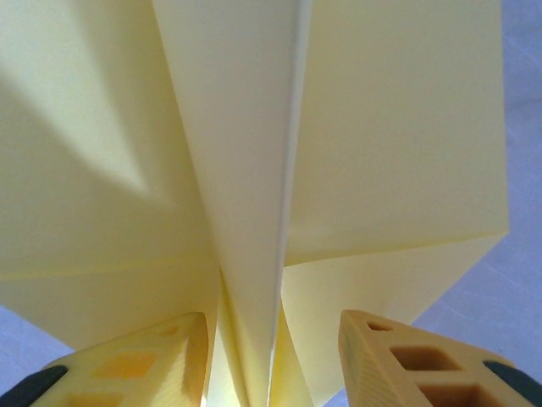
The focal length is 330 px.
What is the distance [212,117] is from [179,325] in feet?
0.166

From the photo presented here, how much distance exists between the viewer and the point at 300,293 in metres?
0.095

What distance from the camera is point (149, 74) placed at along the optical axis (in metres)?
0.073

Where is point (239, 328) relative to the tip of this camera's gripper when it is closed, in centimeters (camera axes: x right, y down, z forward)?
(-0.9, 0.0, 0.1)

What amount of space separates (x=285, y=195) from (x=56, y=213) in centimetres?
5.8

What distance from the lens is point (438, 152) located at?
8.4 cm

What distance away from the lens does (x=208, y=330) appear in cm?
9.5

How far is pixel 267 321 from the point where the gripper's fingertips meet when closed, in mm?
4

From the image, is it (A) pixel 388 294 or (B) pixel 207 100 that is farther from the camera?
(A) pixel 388 294

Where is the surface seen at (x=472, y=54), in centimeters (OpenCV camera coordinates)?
(4.8, -3.5, 7.7)

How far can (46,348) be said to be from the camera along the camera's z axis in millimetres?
114

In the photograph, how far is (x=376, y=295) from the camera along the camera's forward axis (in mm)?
99

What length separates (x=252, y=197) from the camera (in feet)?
0.253

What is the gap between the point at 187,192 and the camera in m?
0.083

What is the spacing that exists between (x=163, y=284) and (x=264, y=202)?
3.7 centimetres

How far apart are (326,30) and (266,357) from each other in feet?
0.281

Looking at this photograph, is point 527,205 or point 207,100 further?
point 527,205

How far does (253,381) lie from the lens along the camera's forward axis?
10.2 cm

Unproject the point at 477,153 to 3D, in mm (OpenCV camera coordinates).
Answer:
(55, -13, 86)

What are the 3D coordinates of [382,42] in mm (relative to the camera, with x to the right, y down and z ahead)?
(26, -36, 74)

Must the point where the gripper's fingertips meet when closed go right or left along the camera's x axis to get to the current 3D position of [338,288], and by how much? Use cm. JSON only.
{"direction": "right", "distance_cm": 1.9}

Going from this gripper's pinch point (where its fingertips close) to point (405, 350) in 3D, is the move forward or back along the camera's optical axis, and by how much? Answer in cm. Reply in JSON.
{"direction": "back", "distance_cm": 2.2}

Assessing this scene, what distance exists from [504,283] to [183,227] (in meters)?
0.101

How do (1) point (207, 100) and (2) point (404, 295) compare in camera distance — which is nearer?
(1) point (207, 100)

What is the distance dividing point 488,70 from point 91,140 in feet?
0.313
